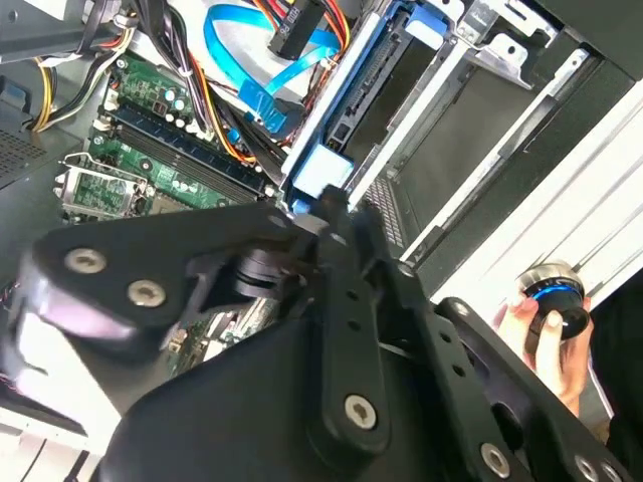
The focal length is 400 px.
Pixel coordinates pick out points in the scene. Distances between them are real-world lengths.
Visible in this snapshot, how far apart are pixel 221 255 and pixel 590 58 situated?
0.17 m

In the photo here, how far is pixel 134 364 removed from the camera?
66 mm

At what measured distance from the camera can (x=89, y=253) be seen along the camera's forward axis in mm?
70

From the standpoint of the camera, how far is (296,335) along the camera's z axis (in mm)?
82

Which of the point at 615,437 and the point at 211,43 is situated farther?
the point at 615,437

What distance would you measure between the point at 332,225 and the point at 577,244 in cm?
37.9

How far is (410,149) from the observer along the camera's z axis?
0.35 m

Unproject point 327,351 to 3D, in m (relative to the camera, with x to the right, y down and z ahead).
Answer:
(0.001, 0.020, 0.071)

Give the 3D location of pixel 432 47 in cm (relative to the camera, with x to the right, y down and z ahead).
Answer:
(4.8, -8.2, 16.9)

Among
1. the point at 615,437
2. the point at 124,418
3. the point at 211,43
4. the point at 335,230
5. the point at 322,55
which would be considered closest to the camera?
the point at 124,418

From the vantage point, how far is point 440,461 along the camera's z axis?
69 millimetres

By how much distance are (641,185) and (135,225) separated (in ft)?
1.46

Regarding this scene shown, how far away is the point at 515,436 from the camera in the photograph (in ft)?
0.31

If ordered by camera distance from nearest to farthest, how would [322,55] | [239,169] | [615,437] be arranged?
[322,55] → [239,169] → [615,437]

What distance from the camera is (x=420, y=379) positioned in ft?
0.28

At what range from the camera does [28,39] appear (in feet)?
0.68

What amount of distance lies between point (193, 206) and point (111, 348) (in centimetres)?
32.7

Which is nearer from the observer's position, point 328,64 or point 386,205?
point 328,64

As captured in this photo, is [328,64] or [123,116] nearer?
[328,64]

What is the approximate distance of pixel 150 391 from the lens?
0.06 meters

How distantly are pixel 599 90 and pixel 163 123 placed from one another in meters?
0.30

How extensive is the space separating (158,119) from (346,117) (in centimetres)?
20.2

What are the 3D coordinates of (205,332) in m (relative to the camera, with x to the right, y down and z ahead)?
(-0.128, 0.106, 0.448)
